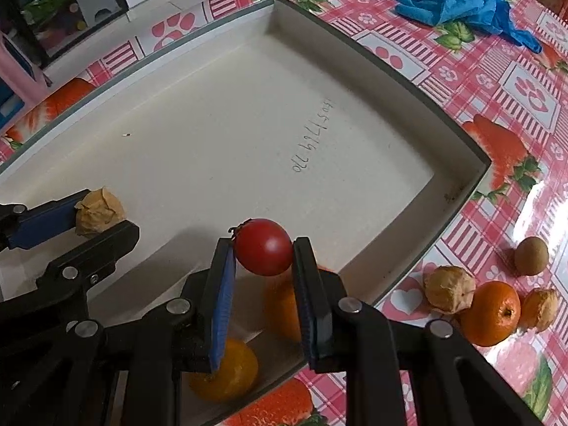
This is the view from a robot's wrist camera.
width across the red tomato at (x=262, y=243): 0.9 in
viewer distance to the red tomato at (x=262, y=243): 4.2 in
